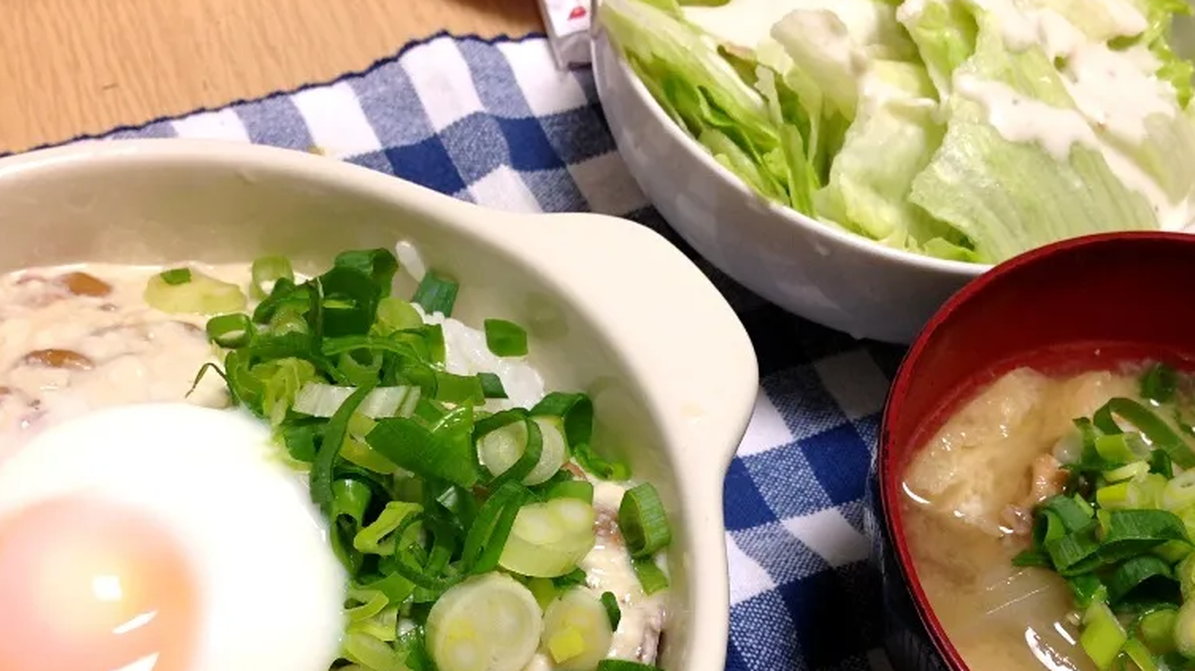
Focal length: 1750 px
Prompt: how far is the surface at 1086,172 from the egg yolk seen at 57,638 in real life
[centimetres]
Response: 20.4 cm

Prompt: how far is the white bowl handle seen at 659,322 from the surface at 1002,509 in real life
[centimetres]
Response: 7.1 cm

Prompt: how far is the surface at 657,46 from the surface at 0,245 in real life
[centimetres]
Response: 12.1 cm

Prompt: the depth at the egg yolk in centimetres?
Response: 23.4 cm

